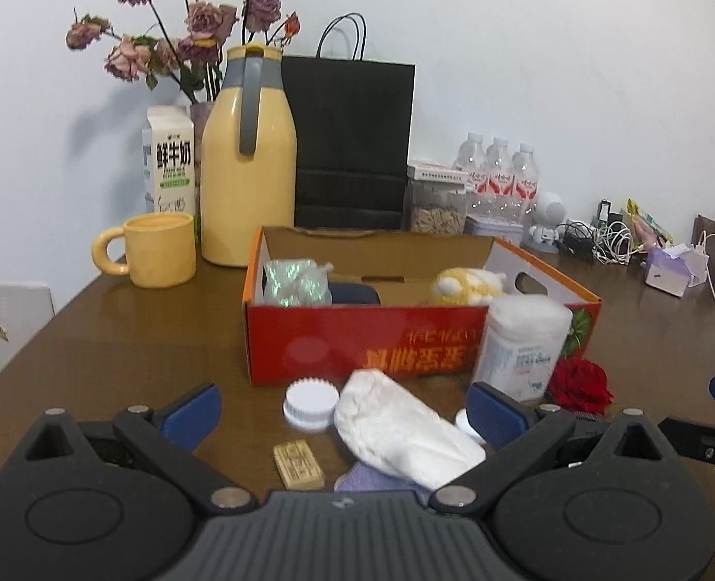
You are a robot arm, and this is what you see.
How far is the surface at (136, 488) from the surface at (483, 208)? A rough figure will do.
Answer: I'd say 78 centimeters.
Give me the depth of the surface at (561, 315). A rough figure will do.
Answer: It's roughly 26 centimeters from the lens.
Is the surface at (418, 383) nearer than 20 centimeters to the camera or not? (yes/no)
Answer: No.
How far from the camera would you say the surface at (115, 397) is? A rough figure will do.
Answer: Close to 24 centimeters.
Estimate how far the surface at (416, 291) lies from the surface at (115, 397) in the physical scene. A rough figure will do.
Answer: Straight line: 37 centimeters.
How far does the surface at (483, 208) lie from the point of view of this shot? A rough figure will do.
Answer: Close to 74 centimeters.
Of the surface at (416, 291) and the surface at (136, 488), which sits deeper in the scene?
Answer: the surface at (416, 291)
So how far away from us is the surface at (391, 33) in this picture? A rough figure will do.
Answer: Its depth is about 63 centimeters.
